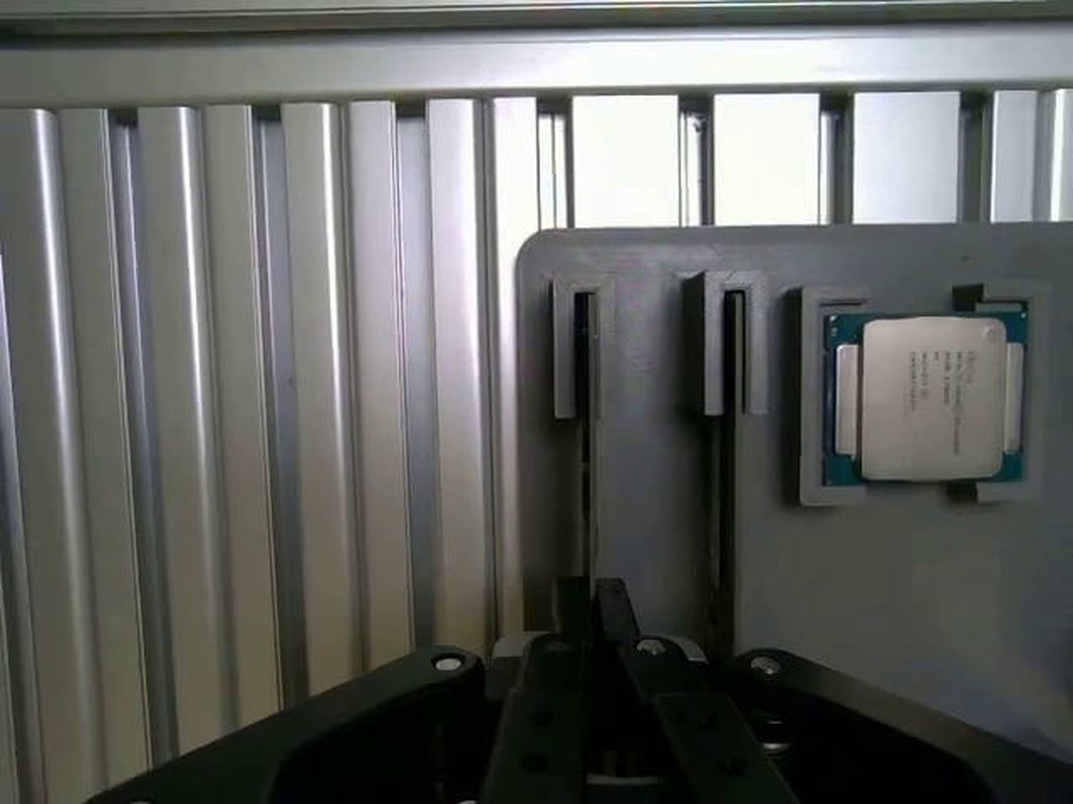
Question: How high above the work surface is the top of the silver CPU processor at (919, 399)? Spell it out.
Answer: twenty-two millimetres

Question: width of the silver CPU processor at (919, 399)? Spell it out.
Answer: forty-five millimetres

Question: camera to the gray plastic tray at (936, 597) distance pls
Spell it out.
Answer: one hundred eighty-four millimetres

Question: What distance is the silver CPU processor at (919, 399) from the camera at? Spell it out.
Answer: one hundred sixty-six millimetres

